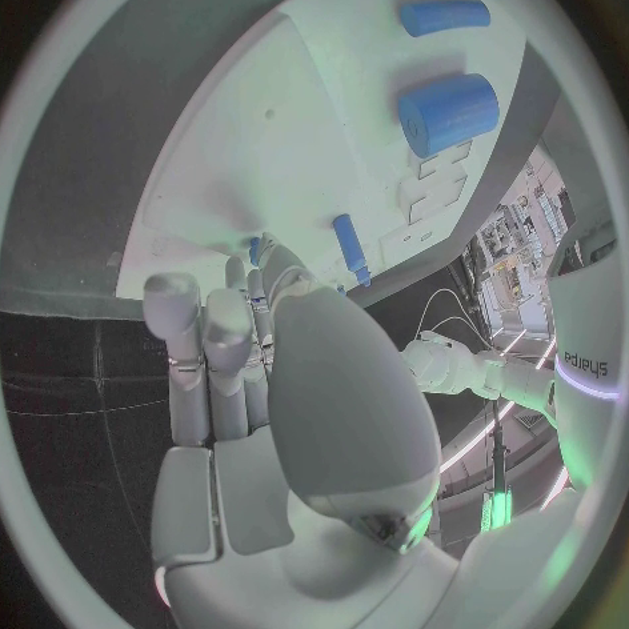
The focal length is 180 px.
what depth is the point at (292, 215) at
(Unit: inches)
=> about 5.5 in
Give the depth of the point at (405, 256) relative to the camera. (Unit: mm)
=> about 335 mm
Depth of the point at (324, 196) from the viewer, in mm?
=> about 134 mm
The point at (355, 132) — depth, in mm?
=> about 90 mm
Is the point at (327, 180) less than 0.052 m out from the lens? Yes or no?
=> no
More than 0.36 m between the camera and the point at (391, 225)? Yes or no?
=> no
